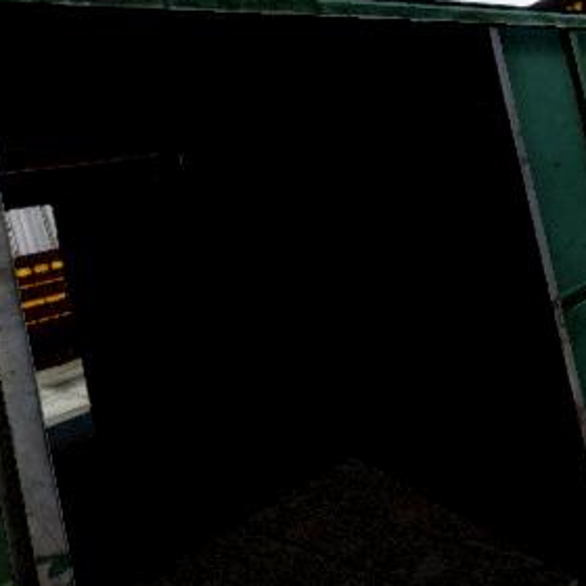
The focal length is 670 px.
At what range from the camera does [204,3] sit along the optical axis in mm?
2174

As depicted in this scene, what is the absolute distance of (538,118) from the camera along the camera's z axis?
11.8 feet

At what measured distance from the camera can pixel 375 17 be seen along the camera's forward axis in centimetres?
269

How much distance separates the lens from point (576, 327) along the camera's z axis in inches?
144

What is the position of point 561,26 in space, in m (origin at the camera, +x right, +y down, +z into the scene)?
(1.61, -1.60, 3.67)

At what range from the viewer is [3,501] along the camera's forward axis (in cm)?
188

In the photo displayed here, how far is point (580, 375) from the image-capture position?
144 inches

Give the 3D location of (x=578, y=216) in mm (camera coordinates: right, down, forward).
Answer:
(1659, -472, 3769)

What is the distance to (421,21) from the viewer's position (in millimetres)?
2952

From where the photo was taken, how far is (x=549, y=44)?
3714 mm

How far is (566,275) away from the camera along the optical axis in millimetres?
3639
